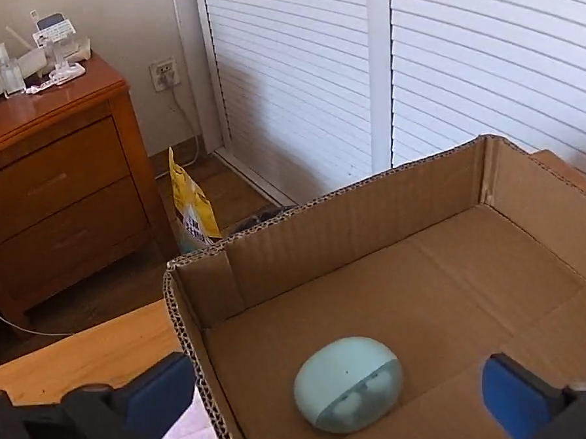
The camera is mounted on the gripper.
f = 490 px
**How wide does the pale blue egg-shaped ball at pixel (349, 381) measure, in centimeters?**
Close to 5.7 cm.

**How far apart, point to point, are the cardboard box at pixel (455, 257) and the pale blue egg-shaped ball at pixel (349, 381), in centimeters?**
It comes to 13.8 cm.

